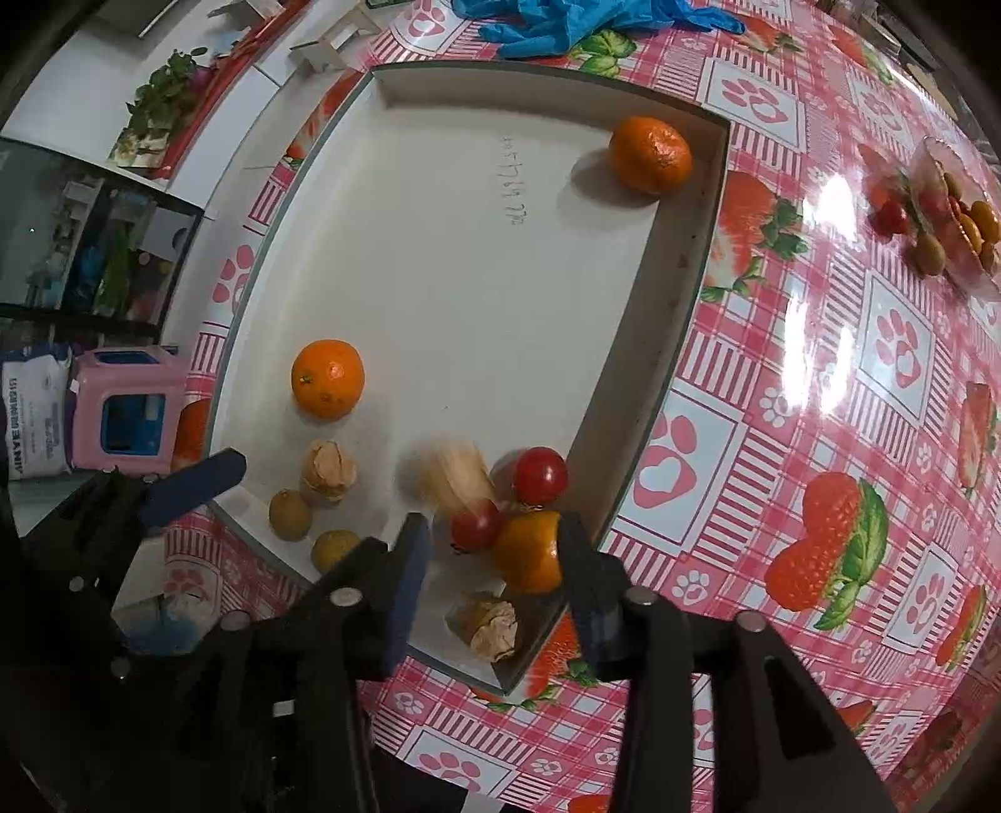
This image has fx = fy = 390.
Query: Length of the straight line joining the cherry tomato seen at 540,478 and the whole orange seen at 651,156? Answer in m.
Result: 0.146 meters
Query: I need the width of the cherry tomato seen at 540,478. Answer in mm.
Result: 22 millimeters
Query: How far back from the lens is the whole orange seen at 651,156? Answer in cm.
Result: 12.3 centimeters
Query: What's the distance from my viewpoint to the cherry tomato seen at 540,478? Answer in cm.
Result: 14.9 centimeters
